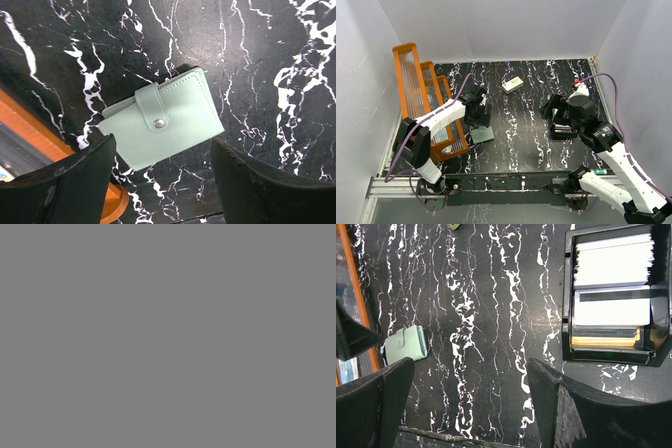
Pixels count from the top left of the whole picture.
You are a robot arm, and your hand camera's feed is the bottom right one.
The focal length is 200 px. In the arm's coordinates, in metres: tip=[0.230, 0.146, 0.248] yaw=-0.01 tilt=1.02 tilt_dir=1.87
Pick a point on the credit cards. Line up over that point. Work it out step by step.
Credit cards: at (611, 307)
Going straight down, the gripper lands at: (532, 356)
Error right in the image ~ 0.121 m
Error up in the image ~ 0.069 m
Image right, in the arm's axes = (cos(yaw), sin(yaw)) = (cos(-0.01), sin(-0.01)) = (1.000, -0.010)
Image up, in the arm's axes = (-sin(yaw), cos(yaw)) = (0.010, 1.000)
Move = error right * image right + error up * image up = 0.121 * (1.000, -0.010) + 0.069 * (0.010, 1.000) = (0.122, 0.068) m
New position = tip + move = (0.230, 0.146) + (0.122, 0.068) = (0.352, 0.214) m
Length of the move = sqrt(0.122**2 + 0.068**2) = 0.140 m
Lined up before moving (within 0.02 m)? 0.140 >= 0.02, so no
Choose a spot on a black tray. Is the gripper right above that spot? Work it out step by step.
Black tray: at (567, 294)
Going straight down, the gripper lands at: (532, 356)
Error right in the image ~ 0.065 m
Error up in the image ~ 0.084 m
Image right, in the arm's axes = (cos(yaw), sin(yaw)) = (cos(-0.01), sin(-0.01)) = (1.000, -0.010)
Image up, in the arm's axes = (-sin(yaw), cos(yaw)) = (0.010, 1.000)
Move = error right * image right + error up * image up = 0.065 * (1.000, -0.010) + 0.084 * (0.010, 1.000) = (0.066, 0.083) m
New position = tip + move = (0.230, 0.146) + (0.066, 0.083) = (0.296, 0.229) m
Length of the move = sqrt(0.066**2 + 0.083**2) = 0.106 m
Lined up (within 0.02 m)? 0.106 >= 0.02, so no
